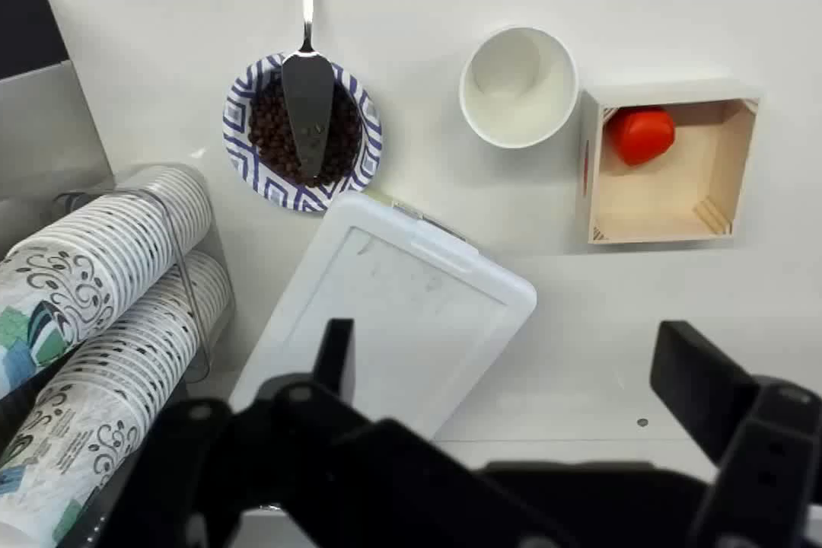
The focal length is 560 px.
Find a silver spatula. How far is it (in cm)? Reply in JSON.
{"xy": [310, 98], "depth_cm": 50.3}
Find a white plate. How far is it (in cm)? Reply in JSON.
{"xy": [237, 115], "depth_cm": 51.8}
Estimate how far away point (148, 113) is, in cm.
56.3
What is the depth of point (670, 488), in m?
0.091
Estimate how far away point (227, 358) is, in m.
0.710
